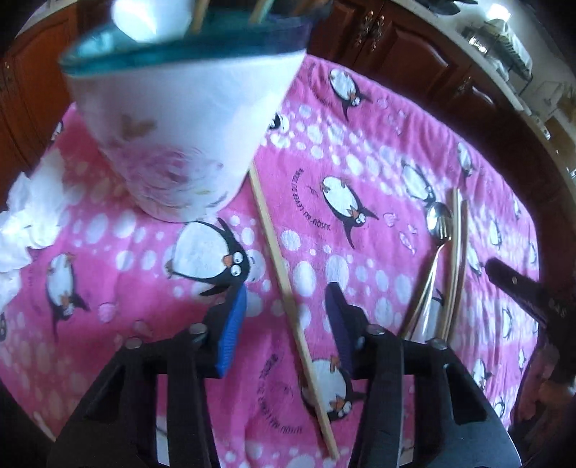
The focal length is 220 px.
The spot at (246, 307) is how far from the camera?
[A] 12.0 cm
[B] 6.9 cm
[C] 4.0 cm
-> A
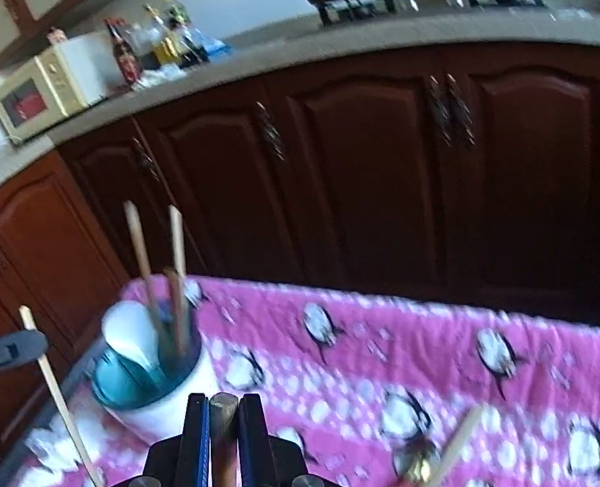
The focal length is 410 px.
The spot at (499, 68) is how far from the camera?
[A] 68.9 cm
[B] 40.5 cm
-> A
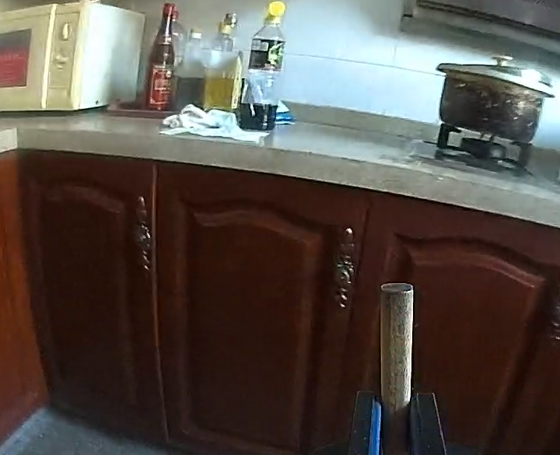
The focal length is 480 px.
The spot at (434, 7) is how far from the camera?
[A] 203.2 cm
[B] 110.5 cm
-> B
